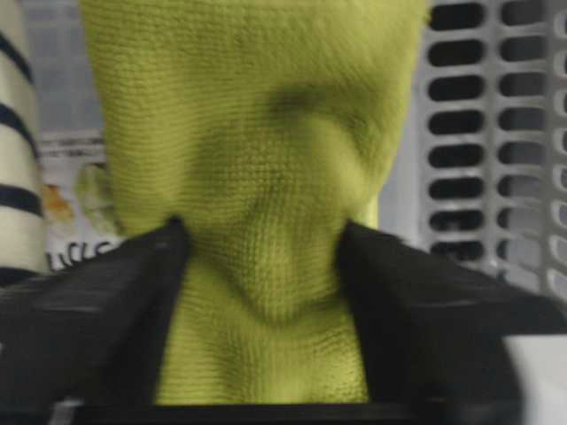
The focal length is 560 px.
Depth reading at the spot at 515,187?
Roughly 0.21 m from the viewpoint.

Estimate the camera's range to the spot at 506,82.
Estimated at 0.21 m.

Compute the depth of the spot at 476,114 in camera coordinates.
I'd estimate 0.21 m.

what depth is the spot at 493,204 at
0.21 m.

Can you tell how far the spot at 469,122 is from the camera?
It's 0.21 m away.

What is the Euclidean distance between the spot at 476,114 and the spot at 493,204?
The distance is about 0.03 m.

